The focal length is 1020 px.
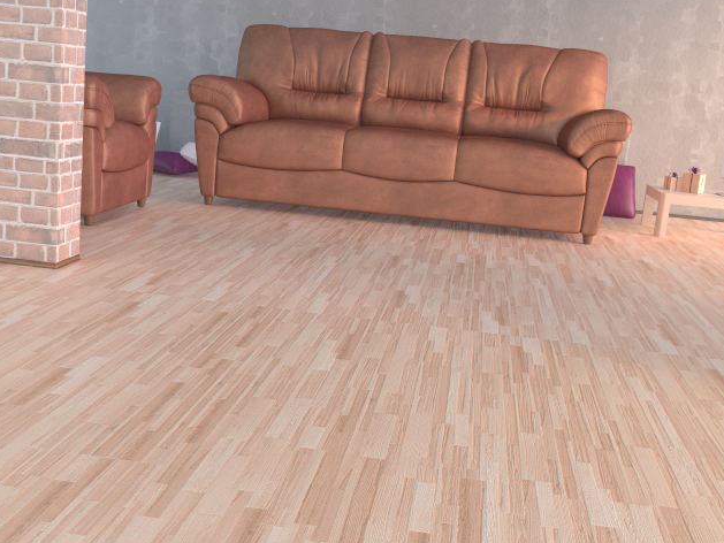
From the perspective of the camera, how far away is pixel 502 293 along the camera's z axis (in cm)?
363

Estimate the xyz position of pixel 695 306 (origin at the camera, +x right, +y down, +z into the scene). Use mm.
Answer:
(1202, 128, 3723)

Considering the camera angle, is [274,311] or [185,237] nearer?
[274,311]

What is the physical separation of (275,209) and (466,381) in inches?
116

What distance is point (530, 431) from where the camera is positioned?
2166 millimetres

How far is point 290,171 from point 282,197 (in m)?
0.13

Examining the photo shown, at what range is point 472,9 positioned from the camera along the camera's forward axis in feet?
21.6

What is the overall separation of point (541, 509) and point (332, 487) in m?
0.36

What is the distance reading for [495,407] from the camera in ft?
7.58

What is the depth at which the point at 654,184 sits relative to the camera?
6.07 metres

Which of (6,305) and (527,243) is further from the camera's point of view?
(527,243)

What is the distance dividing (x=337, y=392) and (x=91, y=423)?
0.59 m

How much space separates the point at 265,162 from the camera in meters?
5.14

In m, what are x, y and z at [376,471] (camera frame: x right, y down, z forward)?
(0.03, 0.37, 1.86)

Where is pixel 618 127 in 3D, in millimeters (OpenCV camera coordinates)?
(1216, -684, 4915)

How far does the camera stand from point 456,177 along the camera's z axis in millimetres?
5060

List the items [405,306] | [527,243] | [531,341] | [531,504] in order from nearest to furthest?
1. [531,504]
2. [531,341]
3. [405,306]
4. [527,243]

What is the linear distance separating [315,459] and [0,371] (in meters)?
0.81

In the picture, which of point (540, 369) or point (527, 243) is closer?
point (540, 369)

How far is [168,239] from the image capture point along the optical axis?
4112 millimetres

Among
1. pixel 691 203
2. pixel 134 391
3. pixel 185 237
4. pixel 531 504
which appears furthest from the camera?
pixel 691 203

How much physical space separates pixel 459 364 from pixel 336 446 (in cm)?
75

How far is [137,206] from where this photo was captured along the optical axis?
498cm
